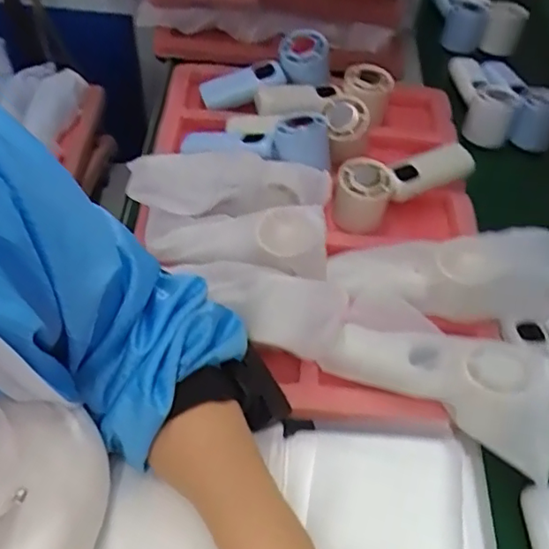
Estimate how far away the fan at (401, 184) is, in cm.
58.6
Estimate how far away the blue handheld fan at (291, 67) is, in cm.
65.9
